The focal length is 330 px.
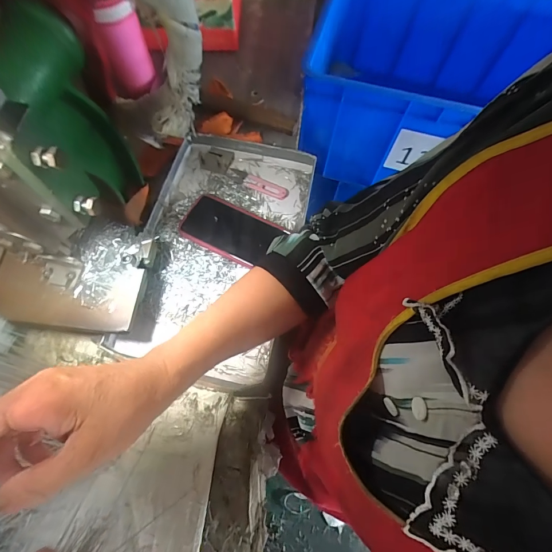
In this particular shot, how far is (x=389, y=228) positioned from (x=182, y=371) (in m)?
0.185

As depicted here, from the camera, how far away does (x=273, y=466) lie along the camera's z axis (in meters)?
0.365

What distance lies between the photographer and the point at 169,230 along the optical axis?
1.554ft

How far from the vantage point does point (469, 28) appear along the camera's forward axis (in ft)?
2.628

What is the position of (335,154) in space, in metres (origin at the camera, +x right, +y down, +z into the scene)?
(0.123, -0.252, 0.686)

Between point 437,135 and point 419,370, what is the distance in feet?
1.813

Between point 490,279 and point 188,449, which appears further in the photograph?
point 188,449

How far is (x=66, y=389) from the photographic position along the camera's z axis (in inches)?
7.94

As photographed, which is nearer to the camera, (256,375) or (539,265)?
(539,265)

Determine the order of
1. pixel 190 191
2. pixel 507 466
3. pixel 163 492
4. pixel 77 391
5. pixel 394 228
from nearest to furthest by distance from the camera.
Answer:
pixel 507 466
pixel 77 391
pixel 394 228
pixel 163 492
pixel 190 191

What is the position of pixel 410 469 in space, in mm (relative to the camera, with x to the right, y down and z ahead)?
(78, 112, 190)

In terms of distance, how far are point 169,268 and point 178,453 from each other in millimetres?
230

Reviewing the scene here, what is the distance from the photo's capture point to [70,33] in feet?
0.966

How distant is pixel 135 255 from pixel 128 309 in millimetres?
69

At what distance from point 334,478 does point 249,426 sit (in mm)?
140

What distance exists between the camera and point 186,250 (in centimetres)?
46.5

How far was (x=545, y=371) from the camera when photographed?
13.4cm

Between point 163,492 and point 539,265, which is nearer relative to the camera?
point 539,265

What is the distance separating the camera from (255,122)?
564mm

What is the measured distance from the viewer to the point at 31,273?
0.377m

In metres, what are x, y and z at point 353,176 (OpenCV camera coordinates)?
(0.173, -0.221, 0.733)

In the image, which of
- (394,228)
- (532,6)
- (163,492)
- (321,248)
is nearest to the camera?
(394,228)

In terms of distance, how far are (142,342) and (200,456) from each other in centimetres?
15.4
